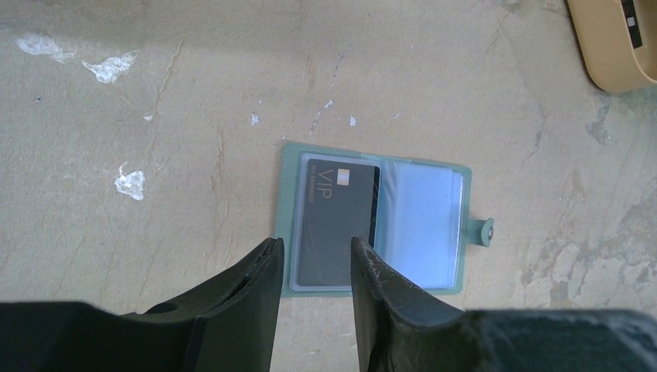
1. The VIP credit card at [341, 201] width? A rough figure will do. Reply in plain English.
About 0.05 meters.
2. Compute the real length of the VIP credit card at [341, 201]. A rough figure will do. Reply in plain English.
0.08 meters or so.
3. Guess how far the VIP credit card at [341, 201] is from the lens. A rough figure will do. Reply in plain English.
I'd estimate 0.23 meters.
